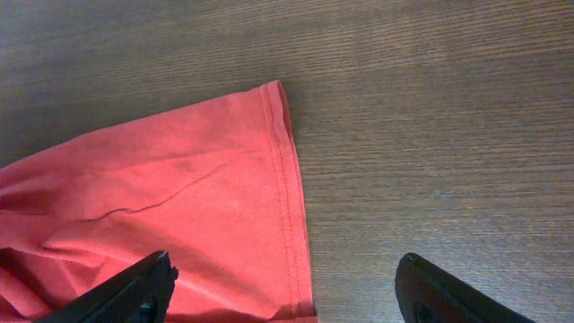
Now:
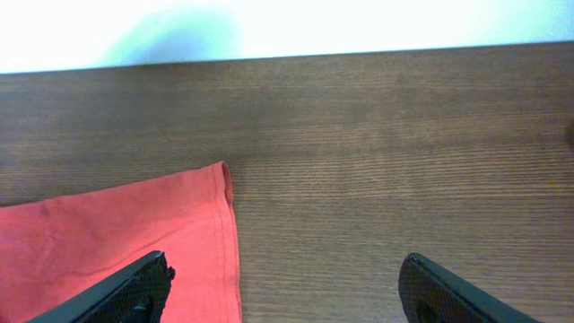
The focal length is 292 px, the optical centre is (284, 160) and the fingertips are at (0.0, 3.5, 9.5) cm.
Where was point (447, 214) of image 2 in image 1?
[487, 78]
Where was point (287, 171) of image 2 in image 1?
[294, 47]
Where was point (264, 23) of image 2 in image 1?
out of view
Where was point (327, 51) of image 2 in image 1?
out of view
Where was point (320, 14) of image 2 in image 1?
out of view
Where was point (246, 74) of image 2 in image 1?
out of view
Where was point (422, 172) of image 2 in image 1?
[459, 31]
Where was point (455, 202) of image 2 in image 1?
[498, 63]
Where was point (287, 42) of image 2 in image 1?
out of view
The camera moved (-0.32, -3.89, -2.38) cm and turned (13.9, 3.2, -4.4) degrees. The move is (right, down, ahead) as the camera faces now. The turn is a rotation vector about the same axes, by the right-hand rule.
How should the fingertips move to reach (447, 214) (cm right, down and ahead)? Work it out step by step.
Match in image 1: (487, 78)
Lens distortion: small
Without the rotation = (487, 78) rotated by (-13.9, -3.2, 4.4) degrees = (461, 166)
Parallax in y = 166 - 214 = -48 px
Pixels from centre = 166 - 160 = 6 px
Depth = (focal length * move down - pixels from centre * move ahead) / parallax = (292 * (-3.89) - 6 * (-2.38)) / (-48) = (-1135.88 - (-14.28)) / (-48) = -1121.6 / (-48) = 23.4 cm
Right of the camera = (x - centre x) * depth / focal length = (447 - 284) * 23.4 / 292 = 13.1 cm
Down from the camera = (y - centre y) * depth / focal length = (214 - 160) * 23.4 / 292 = 4.3 cm
From the fingertips = (right, down, depth) - fingertips = (13.1, 4.3, 23.4) - (0.0, 3.5, 9.5) = (13.1, 0.8, 13.9) cm
If I closed now, would that point be between the fingertips? no
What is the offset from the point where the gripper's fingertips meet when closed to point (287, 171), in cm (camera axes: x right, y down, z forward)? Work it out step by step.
Match in image 1: (294, 47)
Lens distortion: small
Without the rotation = (294, 47) rotated by (-13.9, -3.2, 4.4) degrees = (283, 123)
Parallax in y = 123 - 171 = -48 px
Pixels from centre = 123 - 160 = -37 px
Depth = (focal length * move down - pixels from centre * move ahead) / parallax = (292 * (-3.89) - (-37) * (-2.38)) / (-48) = (-1135.88 - 88.06) / (-48) = -1223.94 / (-48) = 25.5 cm
Right of the camera = (x - centre x) * depth / focal length = (287 - 284) * 25.5 / 292 = 0.3 cm
Down from the camera = (y - centre y) * depth / focal length = (171 - 160) * 25.5 / 292 = 1.0 cm
From the fingertips = (right, down, depth) - fingertips = (0.3, 1.0, 25.5) - (0.0, 3.5, 9.5) = (0.3, -2.5, 16.0) cm
If I closed now, would that point be between the fingertips? no
